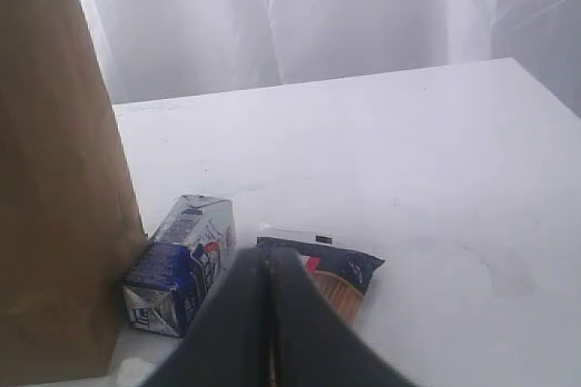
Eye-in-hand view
Input: If this photo were printed on thin paper and viewed from the front, which side would the carton at x=180, y=264 be on, left or right?
Output: Left.
Input: Is the carton at x=180, y=264 closer to the image's right edge than to its left edge?
Output: No.
